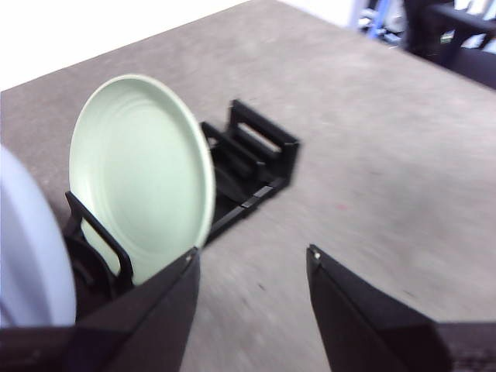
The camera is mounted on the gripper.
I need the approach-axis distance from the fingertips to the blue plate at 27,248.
6.8 centimetres
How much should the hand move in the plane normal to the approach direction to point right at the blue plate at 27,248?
13.4 centimetres to the left; 3.6 centimetres down
